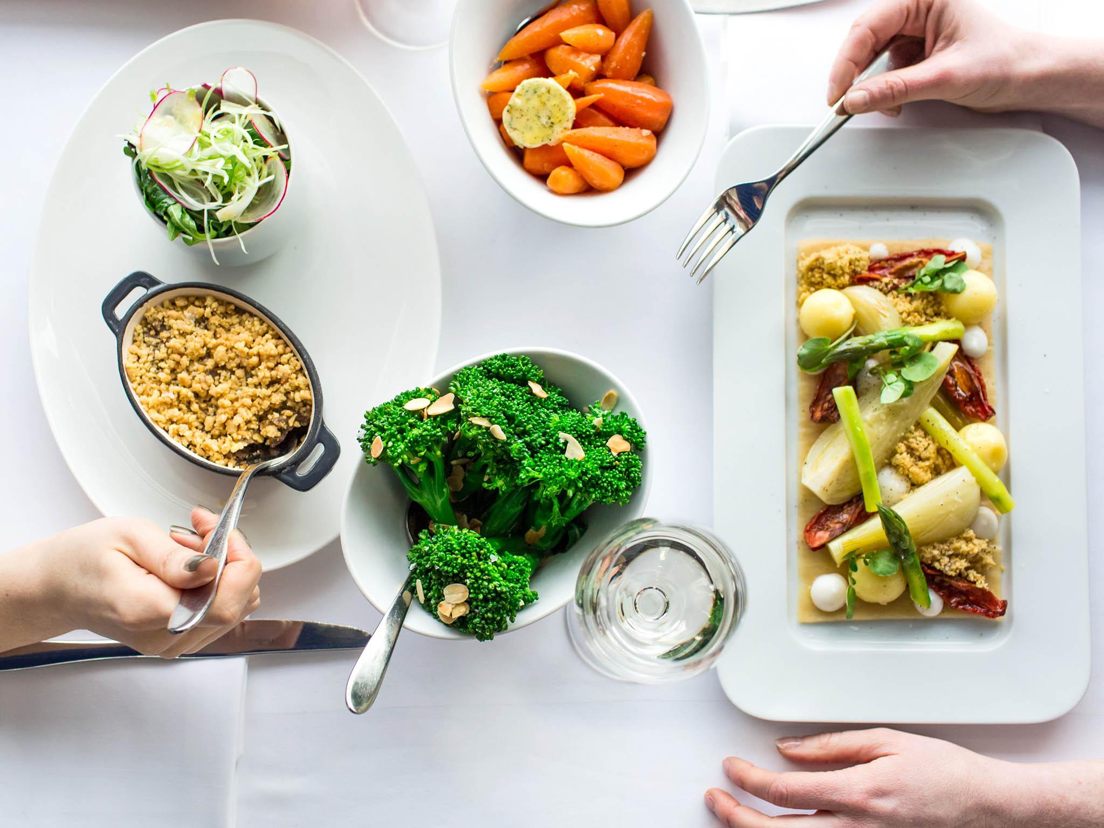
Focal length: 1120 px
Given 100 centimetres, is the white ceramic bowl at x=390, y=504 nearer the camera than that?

yes

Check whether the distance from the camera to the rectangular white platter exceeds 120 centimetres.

no

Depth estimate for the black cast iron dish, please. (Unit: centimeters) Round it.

approx. 63 centimetres

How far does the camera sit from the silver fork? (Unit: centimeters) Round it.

approx. 66 centimetres

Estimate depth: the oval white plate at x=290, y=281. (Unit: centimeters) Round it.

approx. 67 centimetres

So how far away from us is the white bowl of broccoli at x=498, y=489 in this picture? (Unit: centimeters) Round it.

approx. 62 centimetres

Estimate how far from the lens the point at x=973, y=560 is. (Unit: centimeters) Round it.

approx. 68 centimetres

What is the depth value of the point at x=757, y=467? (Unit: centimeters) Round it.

approx. 68 centimetres

